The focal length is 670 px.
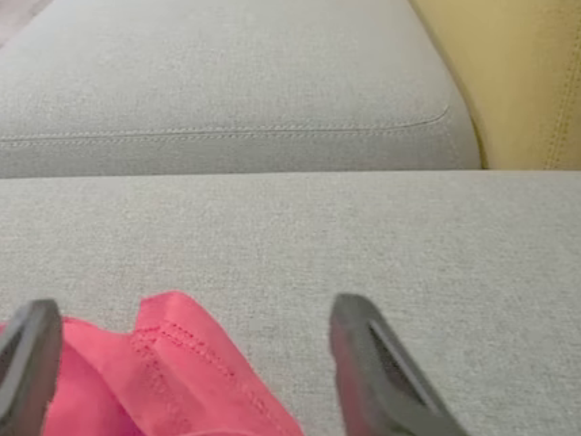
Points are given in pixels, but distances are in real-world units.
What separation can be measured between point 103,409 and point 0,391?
0.099m

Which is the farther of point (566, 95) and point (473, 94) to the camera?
point (473, 94)

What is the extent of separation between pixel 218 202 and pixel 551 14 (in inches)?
12.51

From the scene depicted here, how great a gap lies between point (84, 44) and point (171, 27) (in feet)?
0.331

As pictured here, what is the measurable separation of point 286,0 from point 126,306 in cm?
65.1

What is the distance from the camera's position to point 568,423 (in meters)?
0.259

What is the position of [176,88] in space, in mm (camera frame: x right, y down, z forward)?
(-112, -126, 652)

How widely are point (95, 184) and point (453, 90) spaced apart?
392 millimetres

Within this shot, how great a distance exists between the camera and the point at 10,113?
2.095ft

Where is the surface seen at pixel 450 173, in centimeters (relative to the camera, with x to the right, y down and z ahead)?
(10.2, -2.8, 45.9)

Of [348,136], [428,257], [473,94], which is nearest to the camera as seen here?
[428,257]

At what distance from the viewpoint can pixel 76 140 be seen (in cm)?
62.0

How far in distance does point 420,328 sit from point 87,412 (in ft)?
0.552

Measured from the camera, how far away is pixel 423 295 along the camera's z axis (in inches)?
12.68

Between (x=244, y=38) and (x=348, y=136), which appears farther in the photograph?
(x=244, y=38)

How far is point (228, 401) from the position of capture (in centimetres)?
18.4

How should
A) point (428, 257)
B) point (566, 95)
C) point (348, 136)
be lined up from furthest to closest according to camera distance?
point (348, 136)
point (566, 95)
point (428, 257)

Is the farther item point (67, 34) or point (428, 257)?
point (67, 34)

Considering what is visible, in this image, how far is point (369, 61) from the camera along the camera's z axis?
0.705 m

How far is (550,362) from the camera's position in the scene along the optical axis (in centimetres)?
28.7

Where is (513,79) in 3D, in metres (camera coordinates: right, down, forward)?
(0.189, -0.118, 0.618)

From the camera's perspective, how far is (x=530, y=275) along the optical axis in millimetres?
339

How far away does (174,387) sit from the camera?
171 mm
